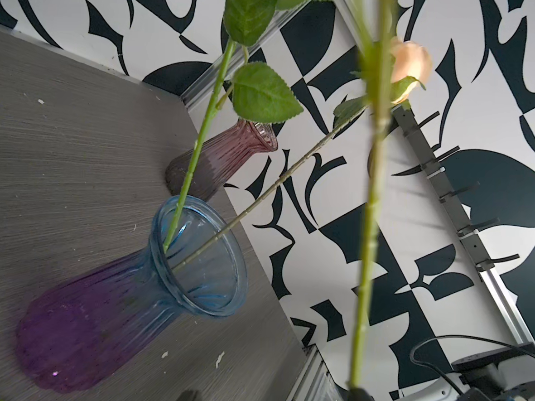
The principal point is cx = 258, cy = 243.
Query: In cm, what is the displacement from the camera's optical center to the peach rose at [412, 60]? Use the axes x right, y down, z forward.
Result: (12.8, -14.7, 27.5)
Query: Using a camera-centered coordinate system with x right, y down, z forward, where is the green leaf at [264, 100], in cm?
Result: (-0.4, -7.7, 18.6)
